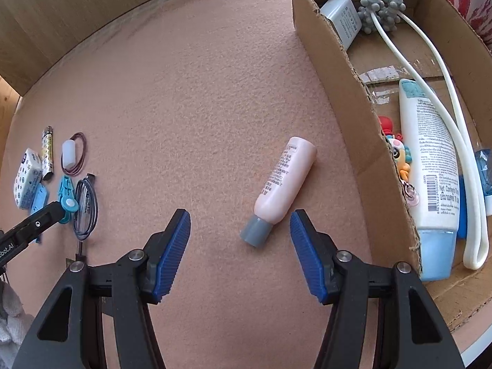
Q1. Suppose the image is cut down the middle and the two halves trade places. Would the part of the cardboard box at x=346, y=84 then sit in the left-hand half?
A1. yes

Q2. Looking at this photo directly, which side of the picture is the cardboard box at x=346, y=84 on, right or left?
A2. right

